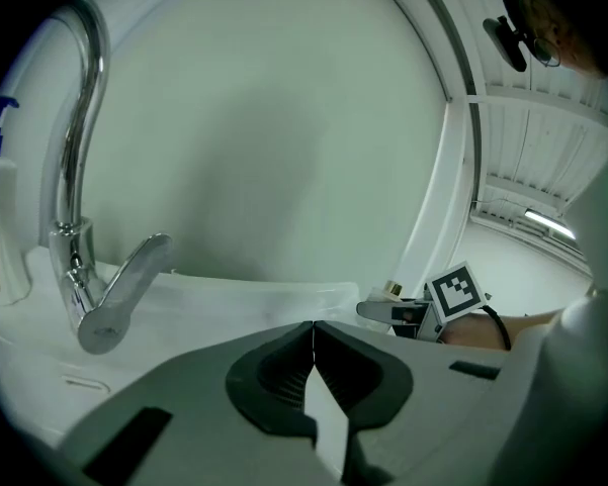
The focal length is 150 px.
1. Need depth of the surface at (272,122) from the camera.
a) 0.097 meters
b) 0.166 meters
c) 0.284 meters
c)
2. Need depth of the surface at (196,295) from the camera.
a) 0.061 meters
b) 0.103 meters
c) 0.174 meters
c)
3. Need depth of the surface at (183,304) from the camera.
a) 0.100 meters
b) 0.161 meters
b)
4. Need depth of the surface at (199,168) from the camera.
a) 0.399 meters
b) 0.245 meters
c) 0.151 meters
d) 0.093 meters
b)
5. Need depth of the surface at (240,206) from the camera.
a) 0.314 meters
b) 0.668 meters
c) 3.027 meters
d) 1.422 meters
a)
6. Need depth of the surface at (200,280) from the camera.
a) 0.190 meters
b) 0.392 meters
a)
